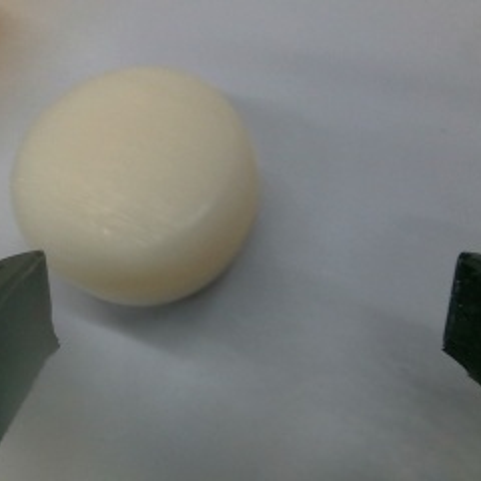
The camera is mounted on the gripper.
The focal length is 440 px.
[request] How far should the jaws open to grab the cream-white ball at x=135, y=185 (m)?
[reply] Roughly 0.062 m.
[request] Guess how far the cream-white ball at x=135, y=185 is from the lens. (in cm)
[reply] 10.9 cm or so.
